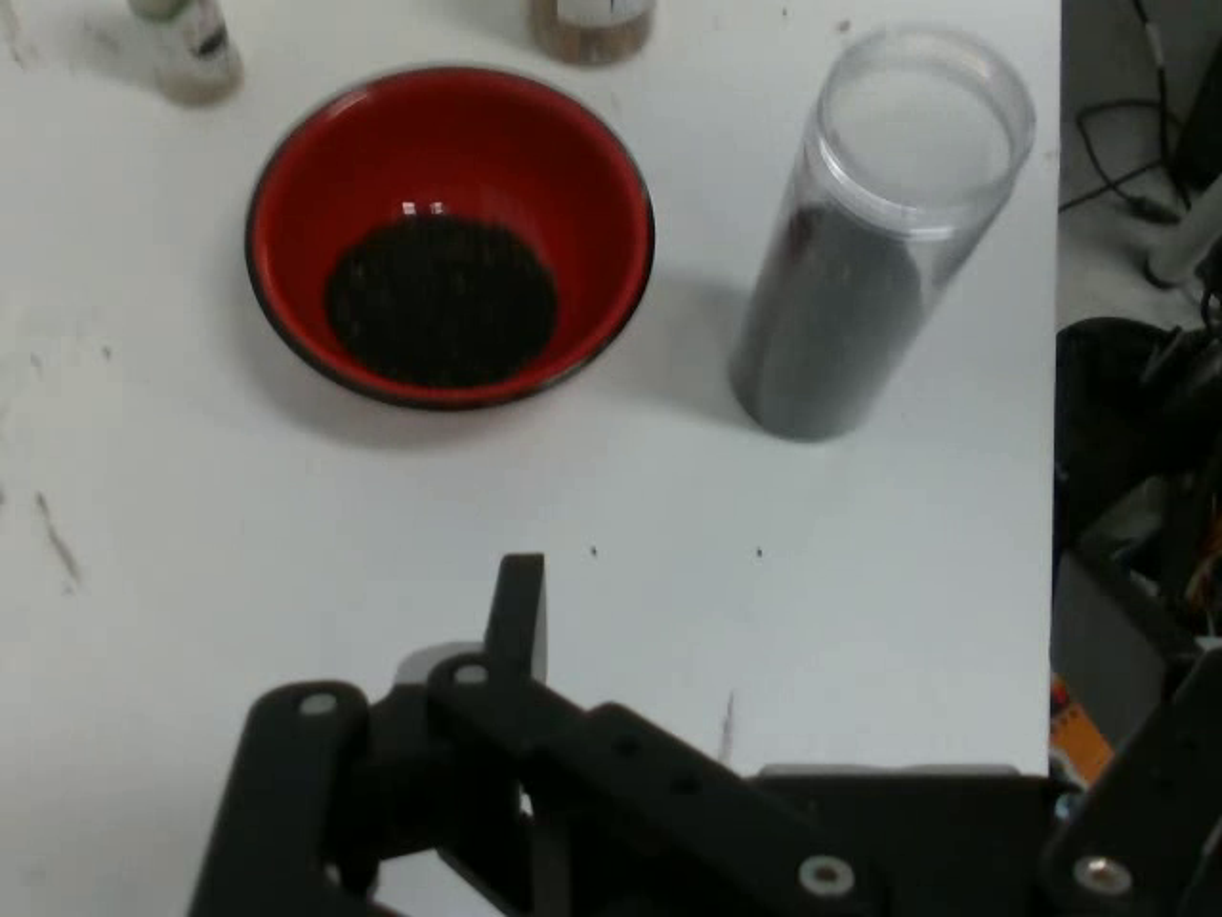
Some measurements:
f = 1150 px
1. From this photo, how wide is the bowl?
about 6.1 inches
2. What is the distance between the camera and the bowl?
about 19.8 inches
